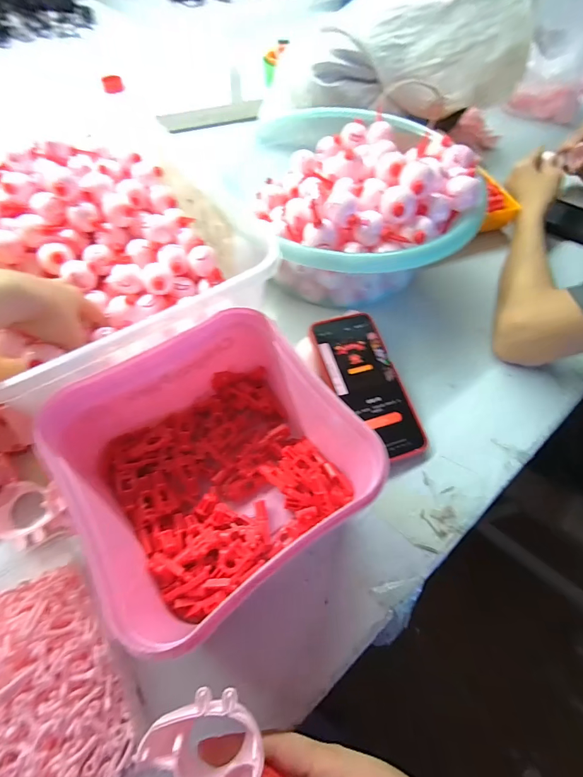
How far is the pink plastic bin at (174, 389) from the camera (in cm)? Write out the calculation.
Opposite edges: (109, 629), (362, 420)
Actual span across the view ≈ 27.0 cm
Span in the image = √((362 - 109)² + (629 - 420)²) = 328 px
Focal length ≈ 350 px
Distance = focal length × actual span / span in the image = 350 × 27.0 / 328 = 28.8 cm
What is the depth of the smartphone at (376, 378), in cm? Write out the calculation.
Opposite edges: (333, 318), (399, 461)
Actual span across the view ≈ 16.4 cm
Span in the image = √((399 - 333)² + (461 - 318)²) = 157 px
Distance = focal length × actual span / span in the image = 350 × 16.4 / 157 = 36.6 cm
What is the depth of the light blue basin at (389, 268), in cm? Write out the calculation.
Opposite edges: (257, 123), (481, 225)
Actual span across the view ≈ 31.5 cm
Span in the image = √((481 - 257)² + (225 - 123)²) = 246 px
Distance = focal length × actual span / span in the image = 350 × 31.5 / 246 = 44.8 cm
